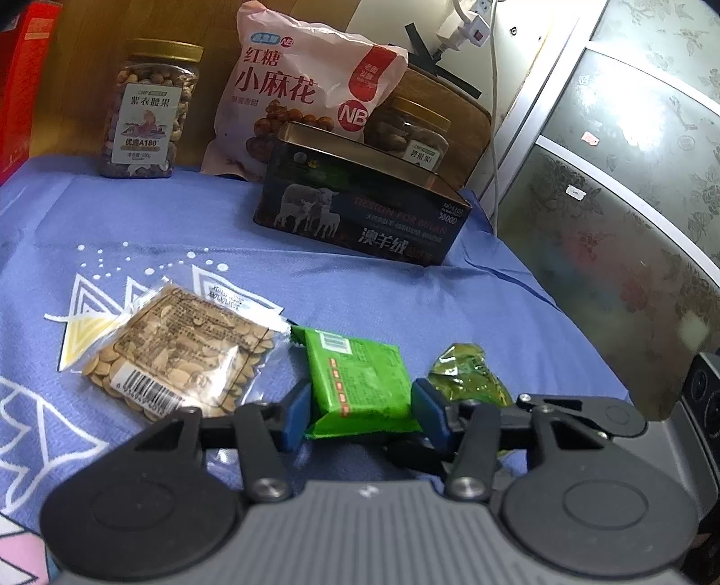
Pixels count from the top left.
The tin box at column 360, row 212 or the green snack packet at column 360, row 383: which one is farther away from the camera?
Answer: tin box
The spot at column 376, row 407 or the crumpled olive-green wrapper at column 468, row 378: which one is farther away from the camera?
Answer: crumpled olive-green wrapper at column 468, row 378
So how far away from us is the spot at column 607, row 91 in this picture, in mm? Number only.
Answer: 423
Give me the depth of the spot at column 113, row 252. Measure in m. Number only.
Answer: 0.172
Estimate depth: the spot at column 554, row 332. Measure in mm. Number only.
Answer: 384
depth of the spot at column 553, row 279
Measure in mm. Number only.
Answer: 578
